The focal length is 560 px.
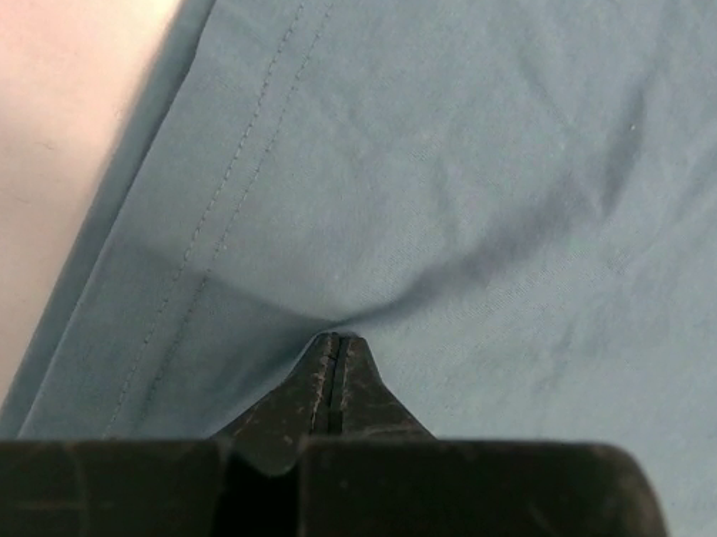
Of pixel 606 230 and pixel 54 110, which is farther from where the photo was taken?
pixel 606 230

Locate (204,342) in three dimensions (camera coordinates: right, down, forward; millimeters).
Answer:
(-38, 18, 138)

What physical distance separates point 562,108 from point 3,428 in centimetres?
16.5

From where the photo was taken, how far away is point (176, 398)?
5.47 inches

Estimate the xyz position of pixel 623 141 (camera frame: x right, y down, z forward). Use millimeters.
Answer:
(80, -38, 169)

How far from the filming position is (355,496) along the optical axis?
0.107 ft

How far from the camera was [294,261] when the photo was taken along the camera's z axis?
0.463 ft

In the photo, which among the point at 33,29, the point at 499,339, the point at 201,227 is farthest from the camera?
the point at 499,339

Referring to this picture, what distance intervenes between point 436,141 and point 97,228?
8.6 cm

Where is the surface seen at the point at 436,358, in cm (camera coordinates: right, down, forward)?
(2.3, 2.6, 16.3)

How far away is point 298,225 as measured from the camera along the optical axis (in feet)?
0.459

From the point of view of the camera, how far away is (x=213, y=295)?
0.449 ft

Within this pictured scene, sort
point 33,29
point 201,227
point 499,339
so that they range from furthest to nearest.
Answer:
point 499,339 > point 201,227 > point 33,29

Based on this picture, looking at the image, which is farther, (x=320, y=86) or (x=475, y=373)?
(x=475, y=373)

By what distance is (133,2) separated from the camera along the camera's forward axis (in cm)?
11.7

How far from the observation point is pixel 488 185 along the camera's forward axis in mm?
155

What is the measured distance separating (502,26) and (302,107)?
0.194 ft

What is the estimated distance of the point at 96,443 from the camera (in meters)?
0.035

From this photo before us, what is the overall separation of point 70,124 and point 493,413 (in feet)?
0.464

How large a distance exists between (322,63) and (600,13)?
0.274ft

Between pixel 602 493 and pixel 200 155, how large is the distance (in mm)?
117

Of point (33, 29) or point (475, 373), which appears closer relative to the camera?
point (33, 29)

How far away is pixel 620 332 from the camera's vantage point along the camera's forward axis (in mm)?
185
